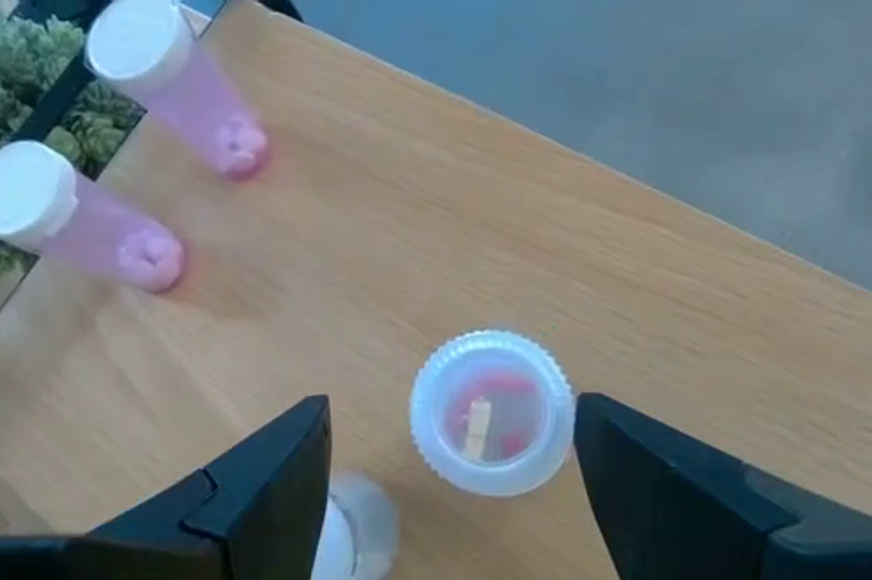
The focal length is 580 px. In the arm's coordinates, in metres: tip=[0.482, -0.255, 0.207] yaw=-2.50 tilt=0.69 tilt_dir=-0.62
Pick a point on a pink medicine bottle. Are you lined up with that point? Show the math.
Pink medicine bottle: pixel (45, 209)
Where the gripper would land if it went straight down: (495, 442)
Error right in the image ≈ -0.103 m
Error up in the image ≈ 0.054 m
Image right, in the arm's axes = (cos(yaw), sin(yaw)) = (cos(-2.50), sin(-2.50)) = (-0.801, -0.598)
Image up, in the arm's axes = (-sin(yaw), cos(yaw)) = (0.598, -0.801)
Move = error right × image right + error up × image up = -0.103 × (-0.801, -0.598) + 0.054 × (0.598, -0.801) = (0.115, 0.018) m
Goal = tip + move = (0.482, -0.255) + (0.115, 0.018) = (0.597, -0.237) m
Length of the move = √(0.115² + 0.018²) = 0.116 m
Lined up (within 0.02 m)? 0.116 ≥ 0.02, so no
